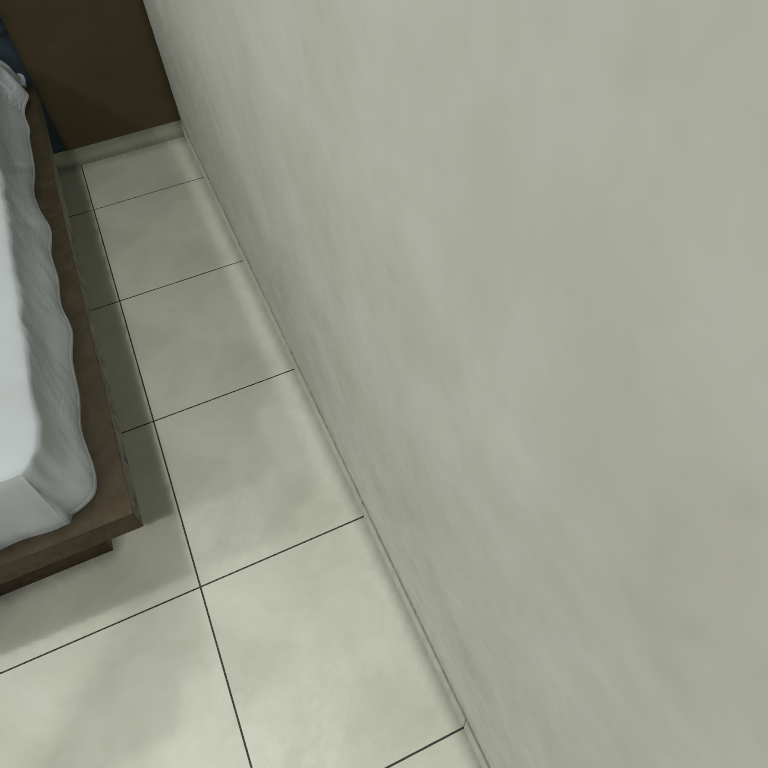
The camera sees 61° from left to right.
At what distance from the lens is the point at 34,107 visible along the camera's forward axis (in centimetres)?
253.7

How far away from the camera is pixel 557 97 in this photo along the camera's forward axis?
0.36 meters

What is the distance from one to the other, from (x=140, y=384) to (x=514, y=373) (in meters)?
1.91

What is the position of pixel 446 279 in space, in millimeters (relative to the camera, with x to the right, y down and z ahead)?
(58, -98, 613)

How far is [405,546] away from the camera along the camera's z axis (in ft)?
4.64

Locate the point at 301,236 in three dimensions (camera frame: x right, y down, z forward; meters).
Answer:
(-0.155, -0.277, 1.233)

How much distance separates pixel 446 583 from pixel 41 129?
2.30m

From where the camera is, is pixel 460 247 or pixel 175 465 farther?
pixel 175 465

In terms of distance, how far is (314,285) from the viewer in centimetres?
129.4

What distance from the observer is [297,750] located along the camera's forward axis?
153.8 centimetres

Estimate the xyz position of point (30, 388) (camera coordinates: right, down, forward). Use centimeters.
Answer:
(-77.4, 1.0, 143.7)

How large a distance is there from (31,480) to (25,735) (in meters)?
0.71

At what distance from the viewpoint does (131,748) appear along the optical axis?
1557 millimetres

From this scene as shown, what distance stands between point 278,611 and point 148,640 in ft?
1.12

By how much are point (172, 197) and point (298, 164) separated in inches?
78.90

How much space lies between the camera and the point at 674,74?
278 millimetres

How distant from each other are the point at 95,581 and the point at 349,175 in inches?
58.94

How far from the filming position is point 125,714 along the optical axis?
160.2cm

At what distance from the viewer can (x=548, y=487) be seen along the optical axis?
0.57 meters

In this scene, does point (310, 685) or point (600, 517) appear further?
point (310, 685)

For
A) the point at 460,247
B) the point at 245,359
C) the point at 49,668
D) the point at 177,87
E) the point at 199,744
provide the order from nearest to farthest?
the point at 460,247, the point at 199,744, the point at 49,668, the point at 245,359, the point at 177,87

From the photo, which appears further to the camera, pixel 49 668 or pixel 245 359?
pixel 245 359

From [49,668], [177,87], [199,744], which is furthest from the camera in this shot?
[177,87]
